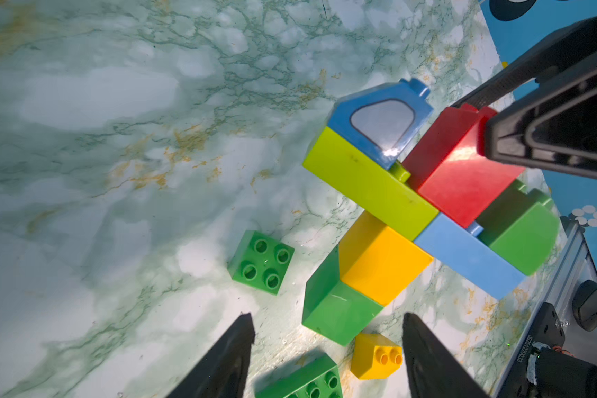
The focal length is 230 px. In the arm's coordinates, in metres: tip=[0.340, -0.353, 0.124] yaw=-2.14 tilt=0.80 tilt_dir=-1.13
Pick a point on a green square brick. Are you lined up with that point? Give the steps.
Green square brick: at (261, 262)
Where the gripper would land if lowered vertically: (273, 293)
Error right in the picture: about -0.010 m
Error up in the picture: about 0.019 m
Picture right, in the arm's axes = (cos(yaw), sin(yaw)) = (cos(-2.14), sin(-2.14)) = (-0.539, -0.842)
Picture up, in the arm's axes = (-sin(yaw), cos(yaw)) = (0.842, -0.539)
Move = error right * picture right + error up * picture up = -0.010 * (-0.539, -0.842) + 0.019 * (0.842, -0.539) = (0.021, -0.002) m
Goal = tip + move = (0.340, -0.353) + (0.021, -0.002) = (0.361, -0.355) m
Distance to move = sqrt(0.021^2 + (-0.002)^2) = 0.021 m
Lined up (within 0.02 m)? 0.021 >= 0.02, so no
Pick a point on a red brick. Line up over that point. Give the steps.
Red brick: at (458, 173)
Where the gripper would land if lowered vertically: (273, 293)
Error right in the picture: about 0.052 m
Error up in the picture: about 0.059 m
Picture right, in the arm's axes = (cos(yaw), sin(yaw)) = (cos(-2.14), sin(-2.14)) = (-0.539, -0.842)
Picture up, in the arm's axes = (-sin(yaw), cos(yaw)) = (0.842, -0.539)
Move = error right * picture right + error up * picture up = 0.052 * (-0.539, -0.842) + 0.059 * (0.842, -0.539) = (0.022, -0.076) m
Goal = tip + move = (0.340, -0.353) + (0.022, -0.076) = (0.362, -0.429) m
Distance to move = sqrt(0.022^2 + (-0.076)^2) = 0.079 m
Lined up to begin with (within 0.02 m)? 0.079 >= 0.02, so no
